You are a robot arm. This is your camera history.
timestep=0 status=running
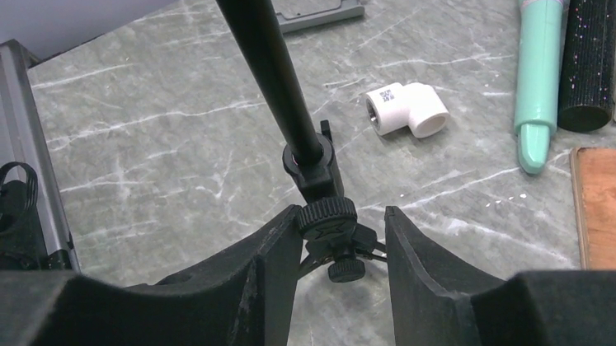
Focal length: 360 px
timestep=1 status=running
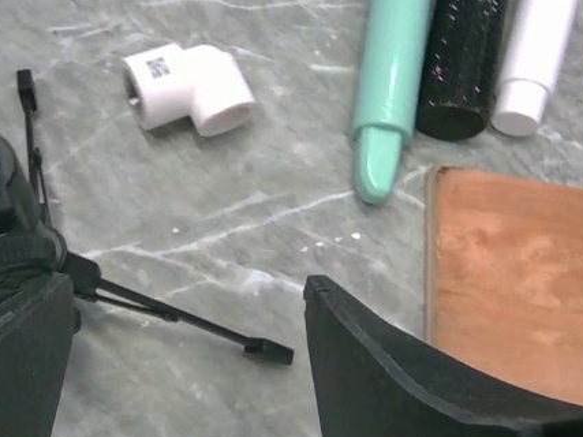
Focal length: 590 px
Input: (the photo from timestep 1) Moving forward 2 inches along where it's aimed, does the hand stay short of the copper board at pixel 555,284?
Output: yes
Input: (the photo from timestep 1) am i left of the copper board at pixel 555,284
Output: yes
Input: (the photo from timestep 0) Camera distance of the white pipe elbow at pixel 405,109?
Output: Looks like 11 inches.
